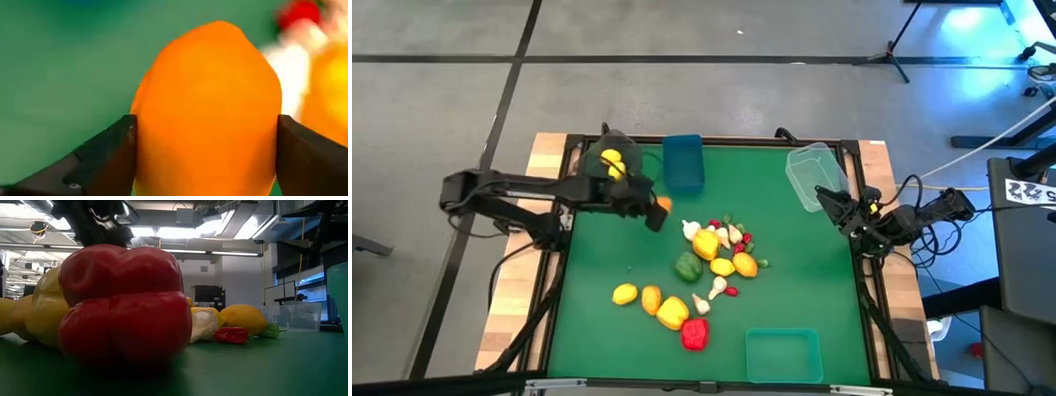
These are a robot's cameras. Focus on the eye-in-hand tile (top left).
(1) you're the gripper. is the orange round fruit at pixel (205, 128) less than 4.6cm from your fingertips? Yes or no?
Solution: Yes
